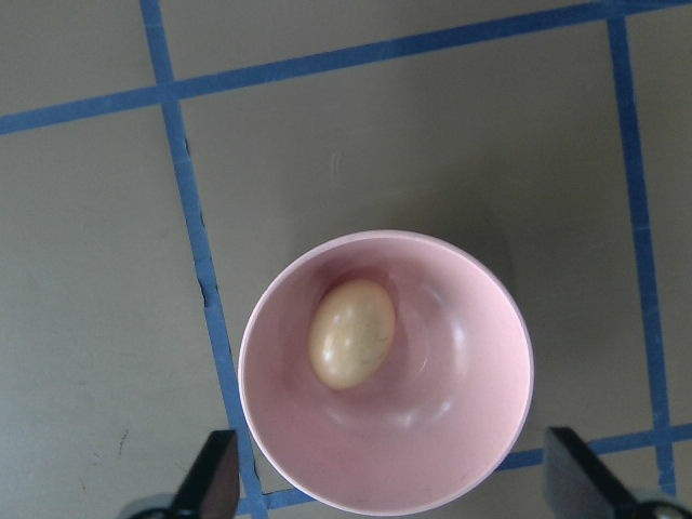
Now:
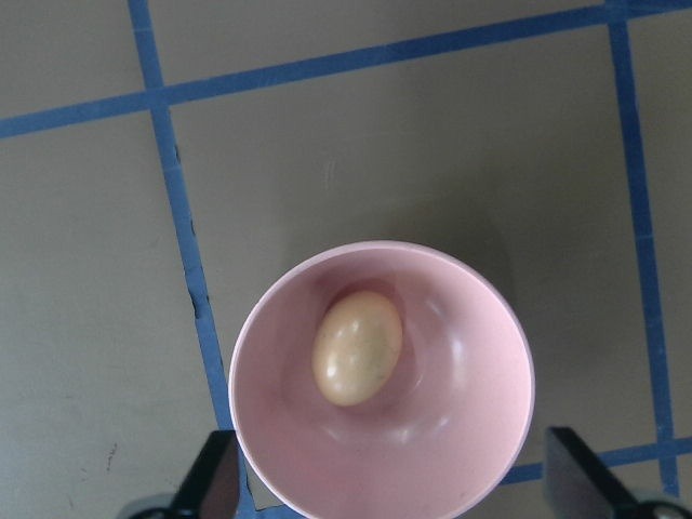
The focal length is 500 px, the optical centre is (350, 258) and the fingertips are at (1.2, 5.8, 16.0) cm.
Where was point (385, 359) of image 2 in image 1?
[377, 344]
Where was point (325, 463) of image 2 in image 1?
[331, 446]
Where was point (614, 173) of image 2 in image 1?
[612, 165]
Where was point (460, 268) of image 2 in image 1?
[461, 257]
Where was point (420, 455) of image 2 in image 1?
[422, 439]
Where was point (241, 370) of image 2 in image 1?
[250, 358]
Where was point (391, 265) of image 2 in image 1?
[388, 253]
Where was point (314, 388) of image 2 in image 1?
[312, 373]
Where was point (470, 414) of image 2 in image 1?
[471, 399]
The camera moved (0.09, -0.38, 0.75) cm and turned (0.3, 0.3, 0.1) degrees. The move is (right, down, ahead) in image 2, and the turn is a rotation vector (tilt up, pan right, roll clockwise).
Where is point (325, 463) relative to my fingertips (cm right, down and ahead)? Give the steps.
In image 1: (331, 446)
Lens distortion: small
Corrected for the turn = (331, 446) rotated by (-0.3, -0.3, -0.1) degrees = (329, 449)
Disparity in y = 449 - 463 = -14 px
Pixels from centre = 449 - 258 = 191 px
Depth = (focal length * move down - pixels from centre * move ahead) / disparity = (500 * (-0.38) - 191 * 0.75) / (-14) = (-190 - 143.25) / (-14) = -333.25 / (-14) = 23.8 cm
Right of the camera = (x - centre x) * depth / focal length = (325 - 350) * 23.8 / 500 = -1.2 cm
Down from the camera = (y - centre y) * depth / focal length = (463 - 258) * 23.8 / 500 = 9.8 cm
From the fingertips = (right, down, depth) - fingertips = (-1.2, 9.8, 23.8) - (1.2, 5.8, 16.0) = (-2.4, 4.0, 7.8) cm
Between the fingers? no
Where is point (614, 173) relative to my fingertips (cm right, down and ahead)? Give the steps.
In image 1: (612, 165)
Lens distortion: small
Corrected for the turn = (612, 165) rotated by (-0.3, -0.3, -0.1) degrees = (608, 168)
Disparity in x = 608 - 614 = -6 px, too small to triangulate
Estimated depth ≈ 26.0 cm
Right of the camera = (x - centre x) * depth / focal length = (614 - 350) * 26.0 / 500 = 13.7 cm
Down from the camera = (y - centre y) * depth / focal length = (173 - 258) * 26.0 / 500 = -4.4 cm
From the fingertips = (right, down, depth) - fingertips = (13.7, -4.4, 26.0) - (1.2, 5.8, 16.0) = (12.5, -10.2, 10.0) cm
Between the fingers? no
